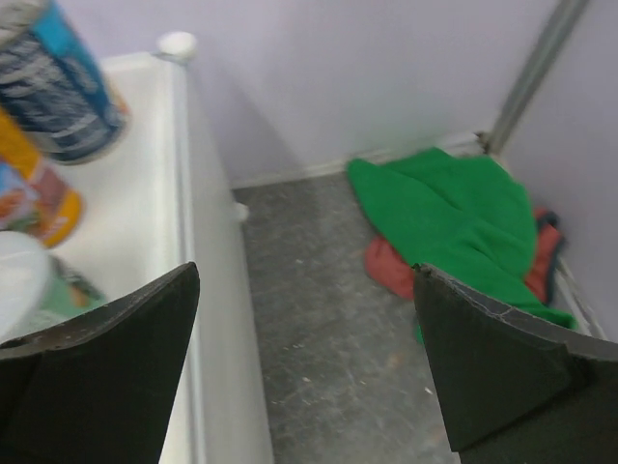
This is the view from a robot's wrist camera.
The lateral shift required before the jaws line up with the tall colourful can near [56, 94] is 0.17 metres to the left.
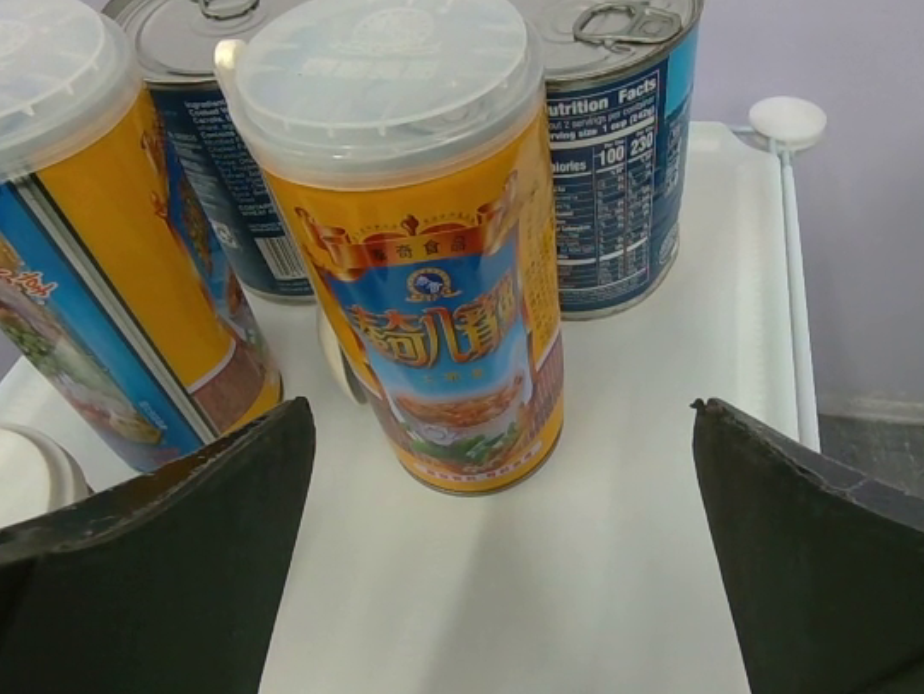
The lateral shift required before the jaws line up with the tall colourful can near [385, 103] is 0.02 metres to the left.
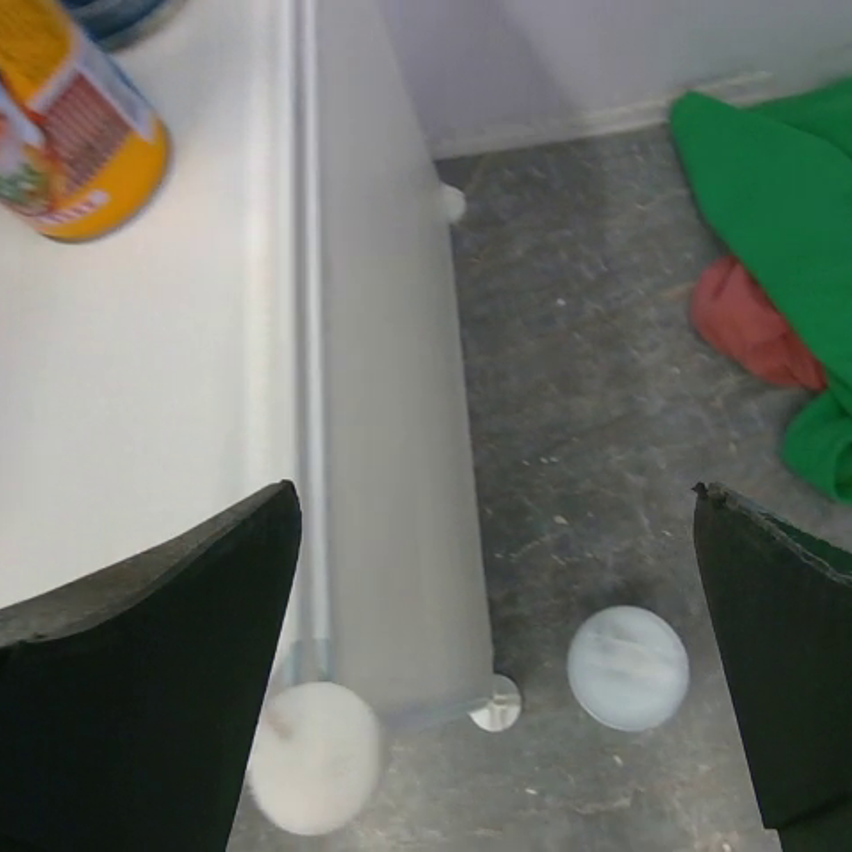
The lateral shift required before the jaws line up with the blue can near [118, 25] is 0.15 metres to the left.
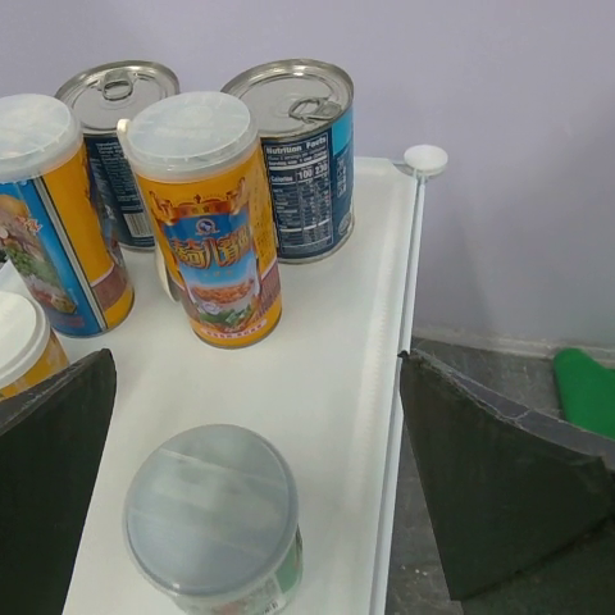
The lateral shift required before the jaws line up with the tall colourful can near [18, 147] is 0.12 metres to the left.
